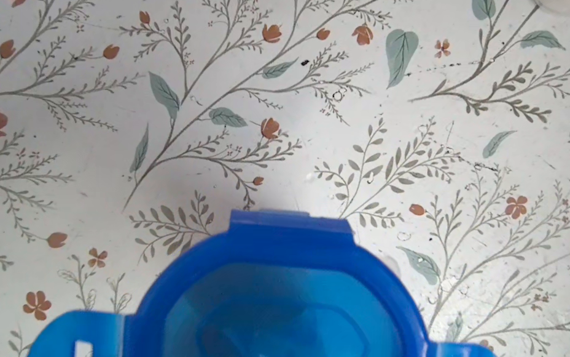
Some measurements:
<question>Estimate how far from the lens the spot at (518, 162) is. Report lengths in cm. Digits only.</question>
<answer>25.8</answer>
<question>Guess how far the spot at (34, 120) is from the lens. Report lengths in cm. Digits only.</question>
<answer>24.0</answer>
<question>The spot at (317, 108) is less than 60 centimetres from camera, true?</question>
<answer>Yes</answer>
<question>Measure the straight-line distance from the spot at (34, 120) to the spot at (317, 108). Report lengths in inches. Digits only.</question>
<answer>6.6</answer>
